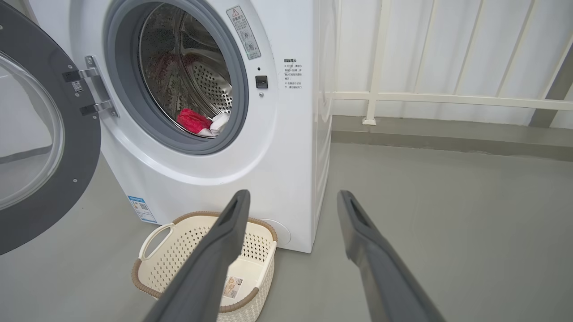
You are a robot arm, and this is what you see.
Could you estimate how far the spot at pixel 513,74 is from the camera? Reply in plain English. -> About 101cm.
Length of the straight line joining the spot at pixel 513,74 and the spot at pixel 484,302? Reply in plain English. -> Estimated: 115cm.
Between the spot at pixel 484,302 and the spot at pixel 199,52, which is further from where the shot was taken? Reply in plain English. -> the spot at pixel 199,52
Give me the depth of the spot at pixel 242,40. Reply in plain English. -> Maybe 38cm.
